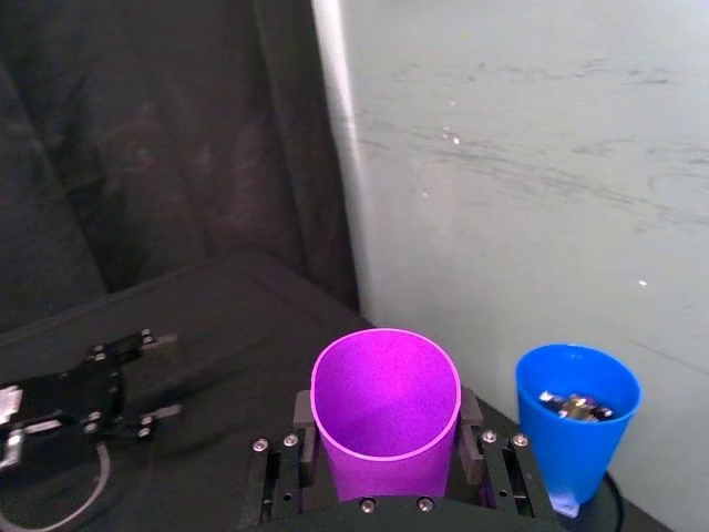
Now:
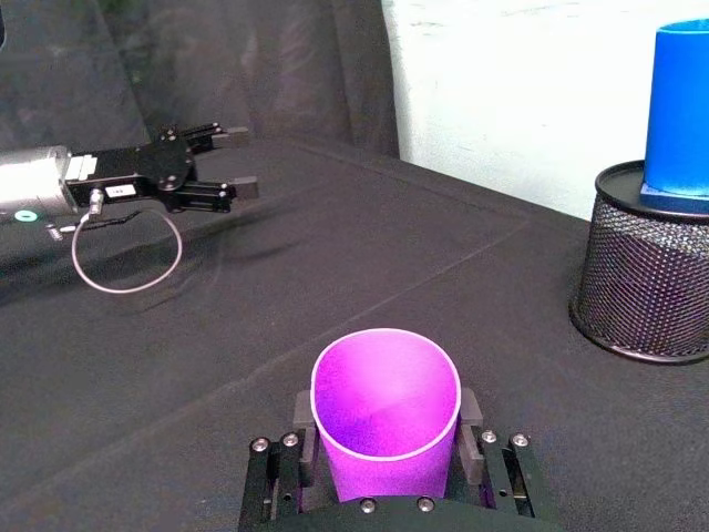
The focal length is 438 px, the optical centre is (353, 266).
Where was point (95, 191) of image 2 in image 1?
[16, 431]
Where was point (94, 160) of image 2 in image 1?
[19, 392]
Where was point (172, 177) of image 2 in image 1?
[95, 415]
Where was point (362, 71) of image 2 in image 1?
[313, 189]
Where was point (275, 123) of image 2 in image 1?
[227, 240]
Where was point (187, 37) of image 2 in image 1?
[138, 171]
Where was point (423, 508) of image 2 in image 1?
on the gripper
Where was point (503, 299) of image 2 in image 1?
out of view
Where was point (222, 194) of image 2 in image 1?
[144, 432]
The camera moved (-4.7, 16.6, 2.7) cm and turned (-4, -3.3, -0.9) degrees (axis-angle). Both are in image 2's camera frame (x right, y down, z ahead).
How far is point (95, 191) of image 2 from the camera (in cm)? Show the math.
Same point in image 1: (16, 431)
Lens distortion: small
Without the rotation = (16, 431) rotated by (4, 3.3, 0.9) degrees = (59, 386)
Disparity in y = 386 - 191 = 195 px
Pixels from centre = 386 - 266 = 120 px
Depth = (focal length · move down - pixels from centre · move ahead) / disparity = (438 · 16.6 - 120 · 2.7) / 195 = (7270.8 - 324) / 195 = 6946.8 / 195 = 35.6 cm
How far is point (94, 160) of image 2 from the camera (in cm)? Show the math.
Same point in image 1: (19, 392)
Lens distortion: small
Without the rotation = (19, 392) rotated by (4, 3.3, 0.9) degrees = (61, 350)
Disparity in y = 350 - 160 = 190 px
Pixels from centre = 350 - 266 = 84 px
Depth = (focal length · move down - pixels from centre · move ahead) / disparity = (438 · 16.6 - 84 · 2.7) / 190 = (7270.8 - 226.8) / 190 = 7044 / 190 = 37.1 cm
